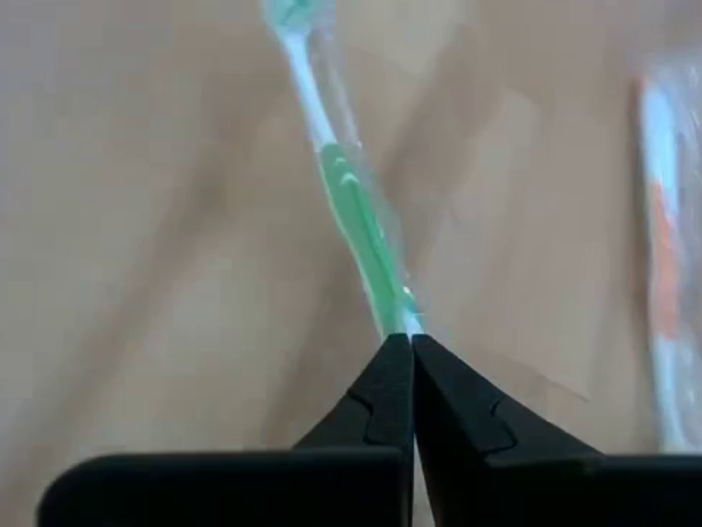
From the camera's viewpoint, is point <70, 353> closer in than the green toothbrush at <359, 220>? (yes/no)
Yes

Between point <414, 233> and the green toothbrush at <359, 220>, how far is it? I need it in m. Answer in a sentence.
The distance separating the green toothbrush at <359, 220> and point <414, 233> is roughly 0.018 m.

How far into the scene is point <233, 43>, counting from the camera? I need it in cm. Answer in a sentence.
Seen from the camera, point <233, 43> lies at a depth of 15.1 cm.

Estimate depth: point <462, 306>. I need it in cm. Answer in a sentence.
Point <462, 306> lies at roughly 14.7 cm from the camera.

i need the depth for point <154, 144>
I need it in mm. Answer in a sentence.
In camera coordinates, point <154, 144> has a depth of 135 mm.

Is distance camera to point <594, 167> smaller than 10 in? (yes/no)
Yes

